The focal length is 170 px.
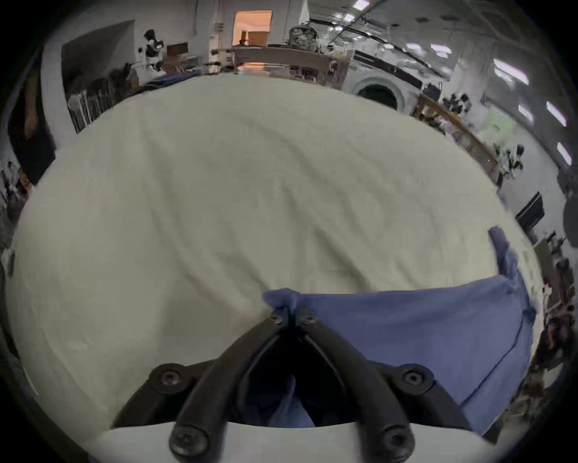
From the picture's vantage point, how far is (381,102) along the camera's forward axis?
95.1cm

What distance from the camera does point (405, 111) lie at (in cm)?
93.7

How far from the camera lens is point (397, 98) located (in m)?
0.865
